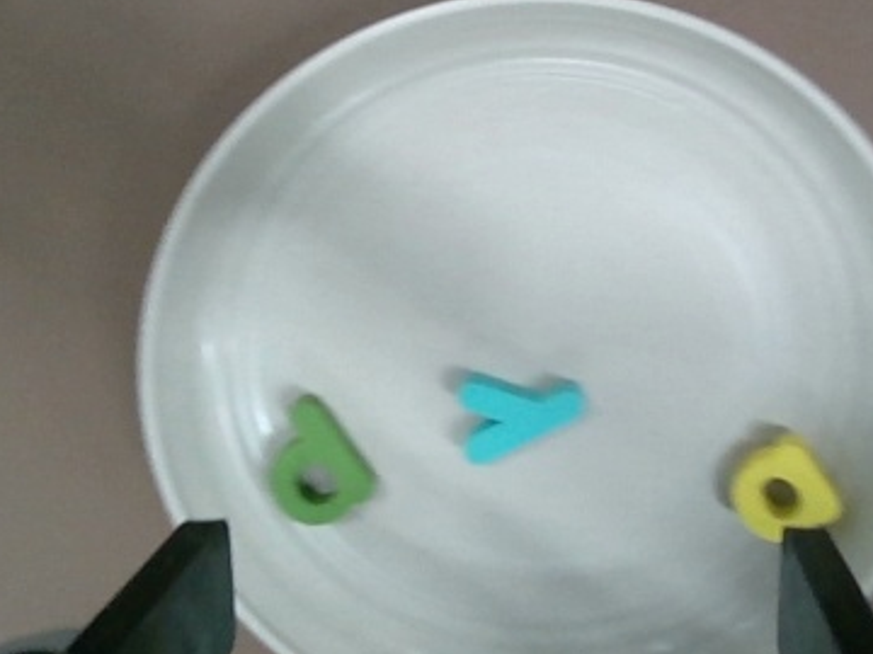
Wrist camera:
In the gripper's own frame, the beige plate seen at column 525, row 107's up/down displacement from the approach line is 7.6 cm up.
The approach-axis offset between the TCP and the beige plate seen at column 525, row 107 is 7.9 cm.
